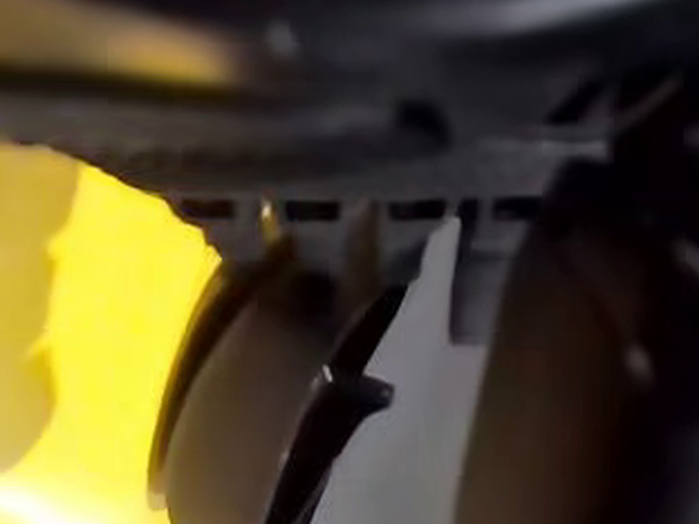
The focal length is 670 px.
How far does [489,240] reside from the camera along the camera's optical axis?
102 mm

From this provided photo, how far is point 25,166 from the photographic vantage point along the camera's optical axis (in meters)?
0.125

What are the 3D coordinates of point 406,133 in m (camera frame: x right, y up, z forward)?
(0.006, 0.012, 0.066)

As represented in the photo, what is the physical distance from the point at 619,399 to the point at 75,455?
0.156 m

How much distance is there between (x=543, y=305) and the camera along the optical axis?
0.213 ft

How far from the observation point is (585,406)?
0.057 meters

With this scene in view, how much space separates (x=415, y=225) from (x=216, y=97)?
5.4cm

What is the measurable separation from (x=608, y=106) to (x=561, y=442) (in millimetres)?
30

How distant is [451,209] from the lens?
4.34 inches

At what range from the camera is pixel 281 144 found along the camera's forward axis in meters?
0.070

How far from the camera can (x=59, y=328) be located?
0.146 metres

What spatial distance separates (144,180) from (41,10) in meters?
0.027

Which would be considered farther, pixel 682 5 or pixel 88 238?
pixel 88 238

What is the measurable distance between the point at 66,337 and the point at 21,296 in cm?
2.0

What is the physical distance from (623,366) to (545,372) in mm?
10

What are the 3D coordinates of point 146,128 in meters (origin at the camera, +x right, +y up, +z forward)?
(-0.020, 0.013, 0.068)

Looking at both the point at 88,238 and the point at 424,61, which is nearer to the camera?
the point at 424,61

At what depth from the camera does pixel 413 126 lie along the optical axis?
0.065m

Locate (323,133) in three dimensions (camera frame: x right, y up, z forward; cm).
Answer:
(-0.2, 1.2, 6.7)

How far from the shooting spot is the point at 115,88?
0.064m
